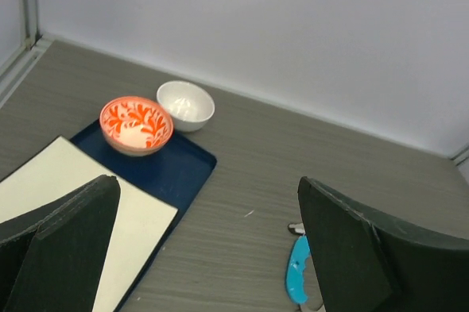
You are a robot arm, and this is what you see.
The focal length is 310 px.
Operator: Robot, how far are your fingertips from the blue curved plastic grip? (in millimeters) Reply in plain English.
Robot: The distance from the fingertips to the blue curved plastic grip is 378 millimetres.
